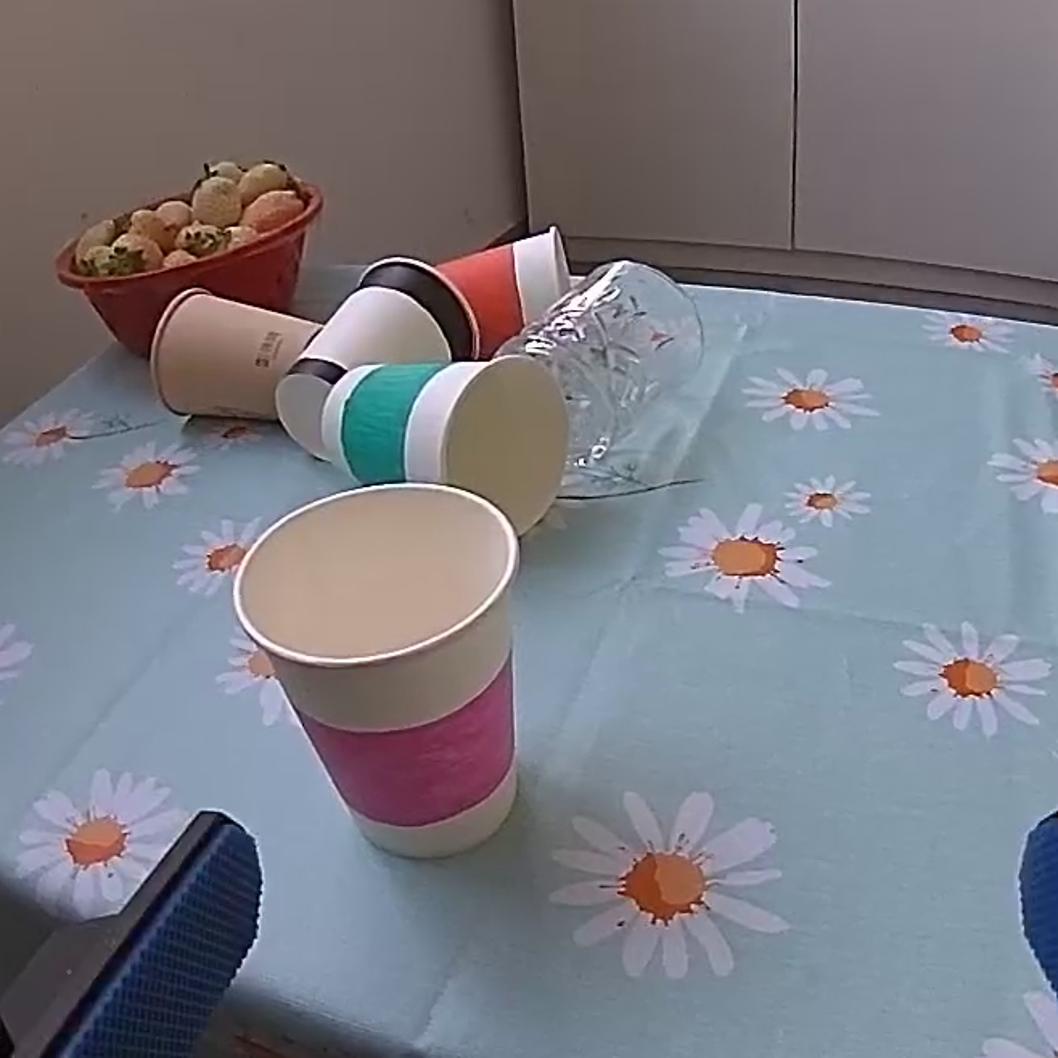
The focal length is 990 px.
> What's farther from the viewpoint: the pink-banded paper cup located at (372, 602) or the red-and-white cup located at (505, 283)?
The red-and-white cup.
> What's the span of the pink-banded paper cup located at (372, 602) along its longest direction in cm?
10.3 centimetres.
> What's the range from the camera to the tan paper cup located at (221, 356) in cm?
47.0 centimetres.
